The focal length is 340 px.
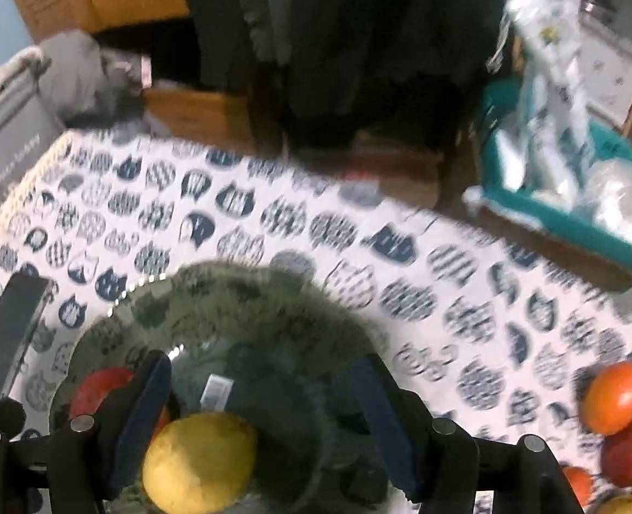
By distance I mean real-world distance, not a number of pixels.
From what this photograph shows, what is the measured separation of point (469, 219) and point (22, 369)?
56.9 cm

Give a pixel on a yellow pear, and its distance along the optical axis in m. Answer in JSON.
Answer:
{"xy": [200, 466], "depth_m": 0.152}

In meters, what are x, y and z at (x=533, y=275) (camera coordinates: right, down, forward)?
(0.197, 0.013, 0.257)

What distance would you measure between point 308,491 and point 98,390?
15.6 centimetres

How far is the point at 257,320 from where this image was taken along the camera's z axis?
26.8 cm

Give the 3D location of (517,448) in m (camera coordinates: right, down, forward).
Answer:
(0.055, 0.047, 0.065)

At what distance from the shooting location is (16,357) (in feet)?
0.733

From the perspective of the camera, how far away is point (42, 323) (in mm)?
259

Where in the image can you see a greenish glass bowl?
[302, 302]

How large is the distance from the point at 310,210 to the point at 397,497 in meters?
0.241

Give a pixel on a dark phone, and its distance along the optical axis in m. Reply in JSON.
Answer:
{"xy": [8, 341], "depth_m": 0.231}

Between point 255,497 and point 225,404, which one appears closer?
point 255,497

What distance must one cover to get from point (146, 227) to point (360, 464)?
291 mm

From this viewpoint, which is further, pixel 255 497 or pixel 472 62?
pixel 472 62

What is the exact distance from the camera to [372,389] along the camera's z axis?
3.63 inches

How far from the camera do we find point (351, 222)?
0.291 meters

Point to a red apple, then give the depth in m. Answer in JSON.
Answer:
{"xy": [96, 389], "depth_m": 0.173}

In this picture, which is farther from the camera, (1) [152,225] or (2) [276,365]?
(1) [152,225]

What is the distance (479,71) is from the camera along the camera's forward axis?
1.308 feet

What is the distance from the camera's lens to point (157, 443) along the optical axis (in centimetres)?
16.0

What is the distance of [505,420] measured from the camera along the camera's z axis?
0.660 ft
